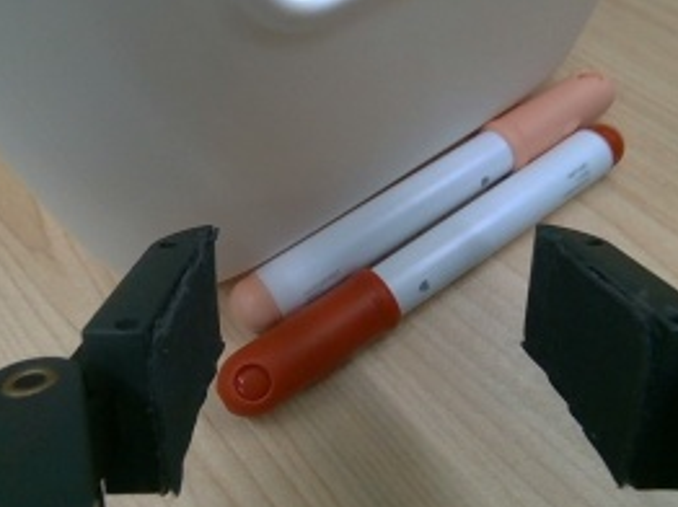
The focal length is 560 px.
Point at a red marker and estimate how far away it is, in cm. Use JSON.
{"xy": [410, 293], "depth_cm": 14.0}
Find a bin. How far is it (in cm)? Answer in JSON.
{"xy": [102, 81], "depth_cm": 7.7}
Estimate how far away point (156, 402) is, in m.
0.07
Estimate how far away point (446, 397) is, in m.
0.14
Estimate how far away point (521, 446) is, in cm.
13.5
